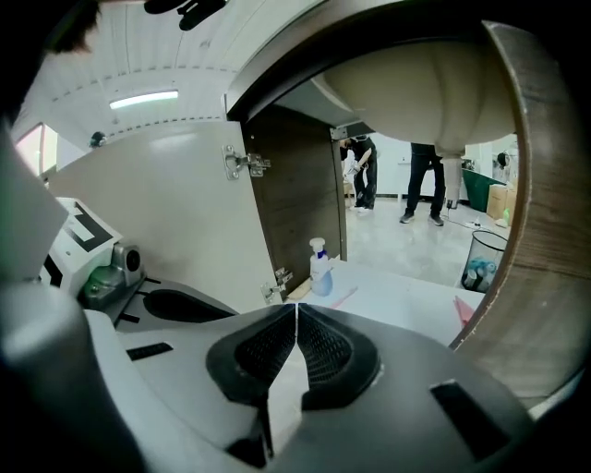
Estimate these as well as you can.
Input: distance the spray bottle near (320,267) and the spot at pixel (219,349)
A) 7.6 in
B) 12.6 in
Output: B
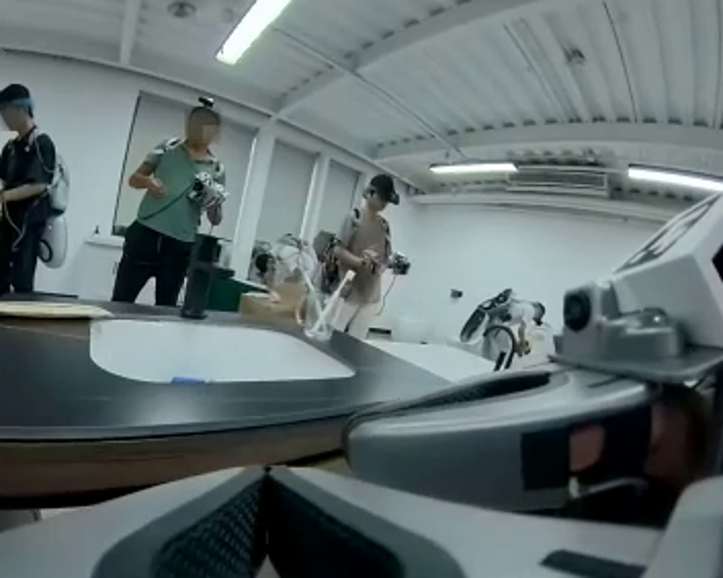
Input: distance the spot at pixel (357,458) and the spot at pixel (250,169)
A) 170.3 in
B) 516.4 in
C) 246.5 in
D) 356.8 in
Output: A
